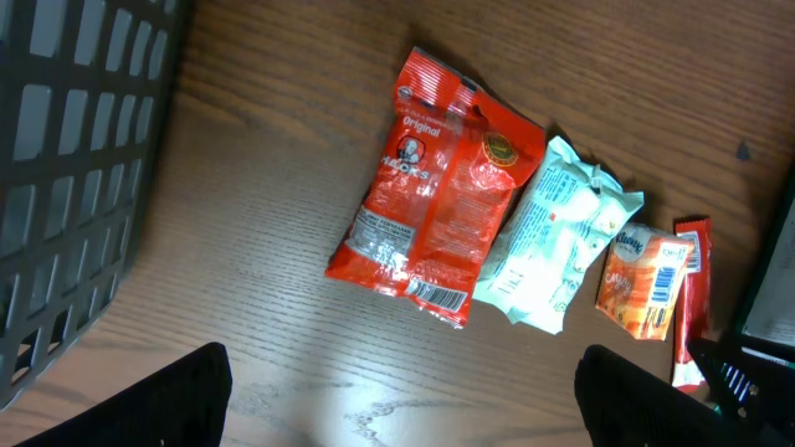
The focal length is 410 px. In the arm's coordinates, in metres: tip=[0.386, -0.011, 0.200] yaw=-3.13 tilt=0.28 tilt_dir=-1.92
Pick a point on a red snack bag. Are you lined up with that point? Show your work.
Red snack bag: at (465, 148)
Where the gripper would land: (371, 224)
Error right in the image ≈ 0.060 m
Error up in the image ≈ 0.049 m
Image right, in the arm's axes = (cos(yaw), sin(yaw)) = (cos(-3.13), sin(-3.13)) = (-1.000, -0.012)
Image up, in the arm's axes = (-sin(yaw), cos(yaw)) = (0.012, -1.000)
Move = error right * image right + error up * image up = 0.060 * (-1.000, -0.012) + 0.049 * (0.012, -1.000) = (-0.059, -0.050) m
Goal = tip + move = (0.386, -0.011) + (-0.059, -0.050) = (0.327, -0.061) m
Length of the move = sqrt((-0.059)^2 + (-0.050)^2) = 0.077 m
Lined up (within 0.02 m)? 0.077 >= 0.02, so no
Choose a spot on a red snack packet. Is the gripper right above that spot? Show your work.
Red snack packet: at (688, 371)
Where the gripper would land: (371, 224)
Error right in the image ≈ 0.265 m
Error up in the image ≈ -0.134 m
Image right, in the arm's axes = (cos(yaw), sin(yaw)) = (cos(-3.13), sin(-3.13)) = (-1.000, -0.012)
Image up, in the arm's axes = (-sin(yaw), cos(yaw)) = (0.012, -1.000)
Move = error right * image right + error up * image up = 0.265 * (-1.000, -0.012) + (-0.134) * (0.012, -1.000) = (-0.267, 0.131) m
Goal = tip + move = (0.386, -0.011) + (-0.267, 0.131) = (0.119, 0.120) m
Length of the move = sqrt((-0.267)^2 + 0.131^2) = 0.297 m
Lined up (within 0.02 m)? 0.297 >= 0.02, so no
